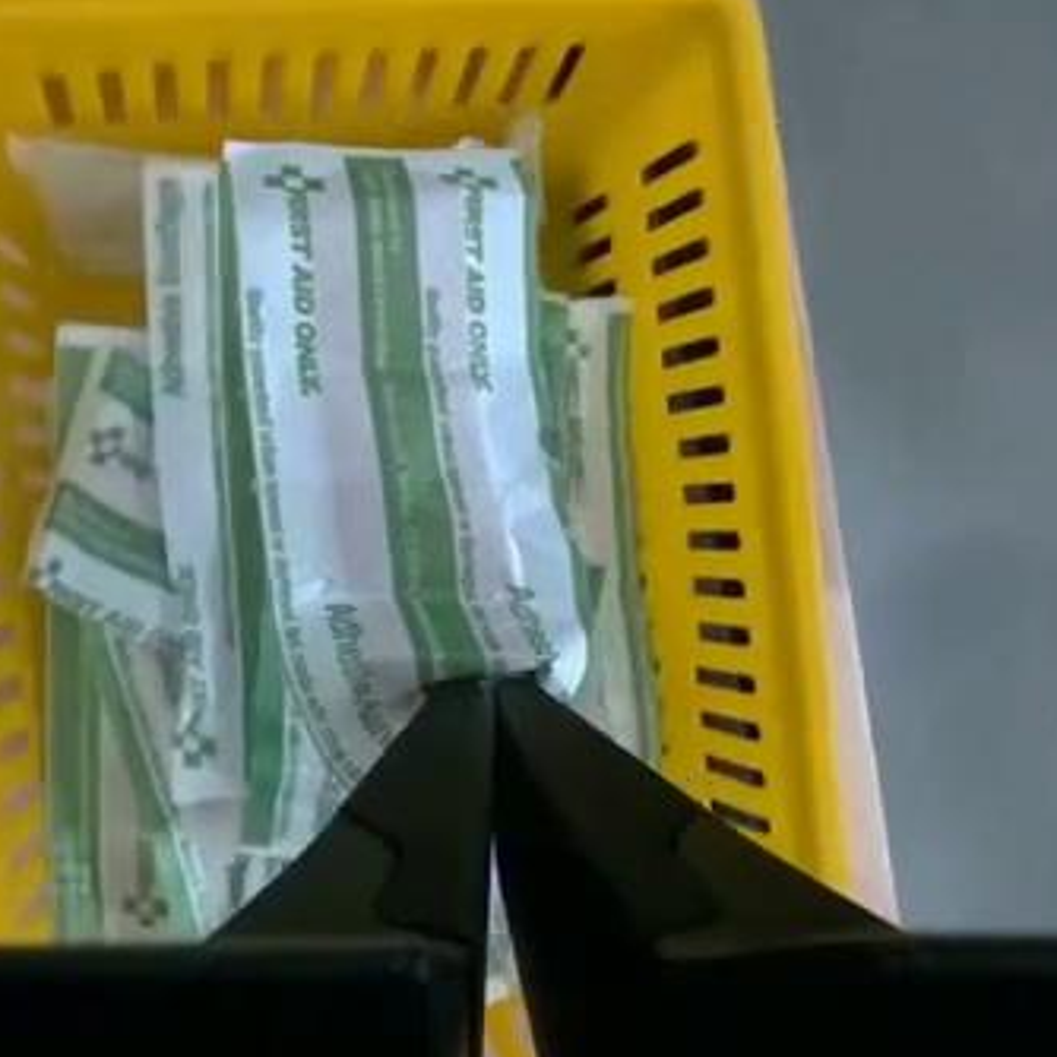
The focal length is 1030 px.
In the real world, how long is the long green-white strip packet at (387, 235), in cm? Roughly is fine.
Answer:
It's 6 centimetres long.
